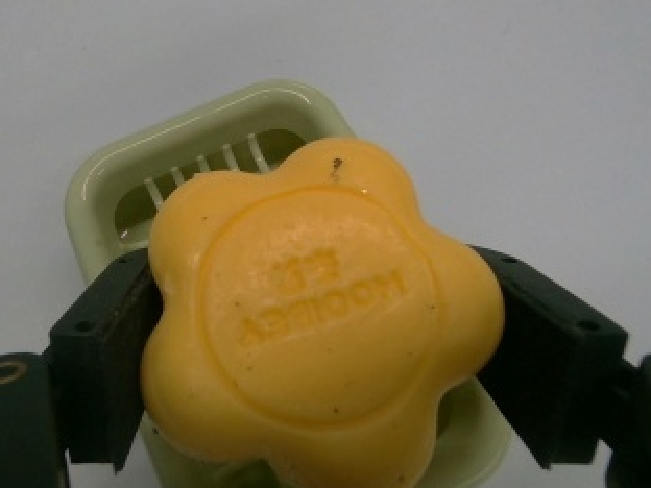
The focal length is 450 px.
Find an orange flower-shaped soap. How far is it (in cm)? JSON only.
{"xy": [332, 318], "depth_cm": 6.7}
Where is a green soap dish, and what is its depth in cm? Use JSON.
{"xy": [236, 134], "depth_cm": 14.1}
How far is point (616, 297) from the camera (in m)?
0.146
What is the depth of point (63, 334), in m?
0.066
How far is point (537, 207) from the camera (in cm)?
15.7
